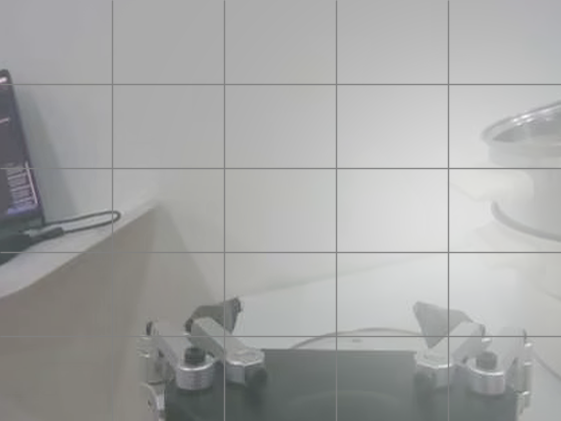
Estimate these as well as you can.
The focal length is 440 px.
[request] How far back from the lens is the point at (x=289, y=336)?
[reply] Approx. 60.0 centimetres
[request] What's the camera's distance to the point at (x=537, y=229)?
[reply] Approx. 34.1 centimetres
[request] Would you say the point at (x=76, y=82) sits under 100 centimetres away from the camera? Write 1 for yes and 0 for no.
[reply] 1
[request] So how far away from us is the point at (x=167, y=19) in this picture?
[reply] Approx. 68.1 centimetres
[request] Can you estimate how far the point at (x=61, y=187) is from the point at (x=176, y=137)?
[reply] Approx. 22.4 centimetres
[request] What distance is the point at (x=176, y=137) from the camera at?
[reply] Approx. 72.5 centimetres
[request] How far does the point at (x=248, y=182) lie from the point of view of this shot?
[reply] Approx. 72.5 centimetres
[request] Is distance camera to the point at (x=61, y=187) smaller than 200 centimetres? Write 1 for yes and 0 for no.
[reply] 1
